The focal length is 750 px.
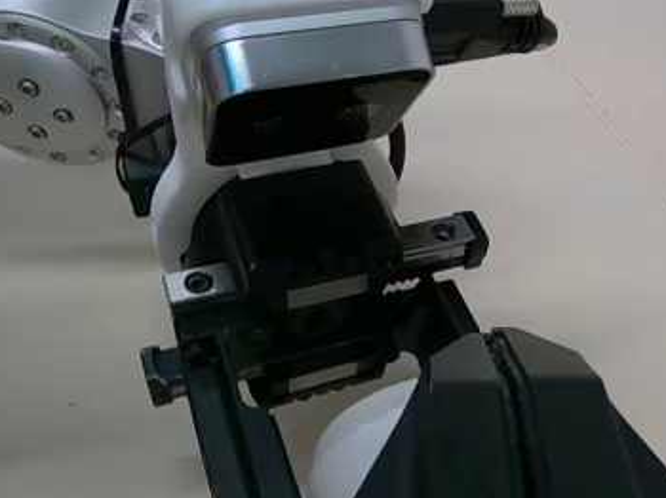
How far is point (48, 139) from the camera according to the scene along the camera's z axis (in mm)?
235

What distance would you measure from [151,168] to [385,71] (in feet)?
0.342

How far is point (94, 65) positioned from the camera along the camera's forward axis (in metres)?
0.218

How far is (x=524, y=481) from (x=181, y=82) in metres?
0.101

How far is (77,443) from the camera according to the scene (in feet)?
0.745

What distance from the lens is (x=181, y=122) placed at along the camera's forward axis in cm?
15.6

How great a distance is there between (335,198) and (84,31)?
0.095m

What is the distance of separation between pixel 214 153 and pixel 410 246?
50 millimetres

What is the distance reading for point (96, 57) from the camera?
21.7cm

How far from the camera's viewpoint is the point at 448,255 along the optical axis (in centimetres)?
16.9

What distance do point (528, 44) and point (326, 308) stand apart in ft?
0.282

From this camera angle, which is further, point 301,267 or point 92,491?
point 92,491

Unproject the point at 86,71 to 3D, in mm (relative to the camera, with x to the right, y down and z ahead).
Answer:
(-67, -49, 219)

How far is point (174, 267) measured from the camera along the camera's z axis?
0.621ft

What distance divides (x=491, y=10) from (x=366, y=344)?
8.6 cm

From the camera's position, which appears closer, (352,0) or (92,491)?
(352,0)

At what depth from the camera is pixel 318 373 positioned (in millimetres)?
176

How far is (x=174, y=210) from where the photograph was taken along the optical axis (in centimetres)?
17.6

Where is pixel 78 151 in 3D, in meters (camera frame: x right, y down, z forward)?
(-0.076, -0.029, 0.238)

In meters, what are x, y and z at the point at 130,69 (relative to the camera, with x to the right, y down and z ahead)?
(-0.055, -0.049, 0.216)

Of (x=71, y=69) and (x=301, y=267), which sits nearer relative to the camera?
(x=301, y=267)
